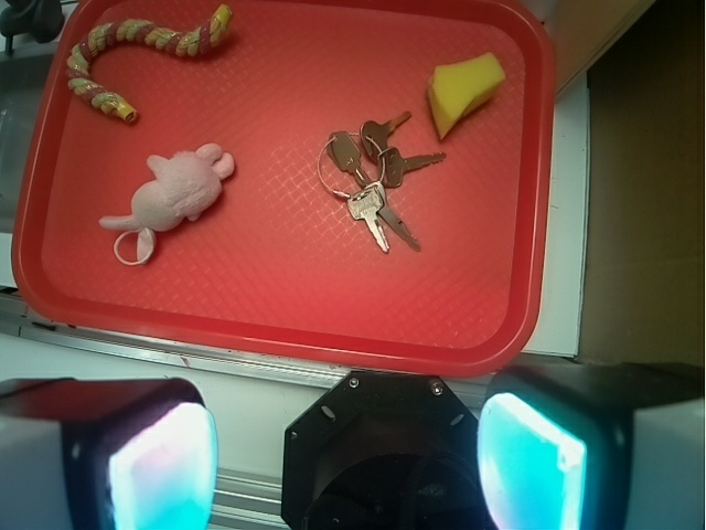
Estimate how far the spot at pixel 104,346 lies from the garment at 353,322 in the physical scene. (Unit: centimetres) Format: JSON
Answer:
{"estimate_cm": null}
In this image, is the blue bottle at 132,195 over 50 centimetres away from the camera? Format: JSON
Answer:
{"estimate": null}
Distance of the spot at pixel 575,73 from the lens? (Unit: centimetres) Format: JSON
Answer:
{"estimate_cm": 25.2}
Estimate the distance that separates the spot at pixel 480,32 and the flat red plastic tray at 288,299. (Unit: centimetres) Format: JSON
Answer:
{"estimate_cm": 27.1}
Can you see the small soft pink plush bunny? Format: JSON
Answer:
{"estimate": true}
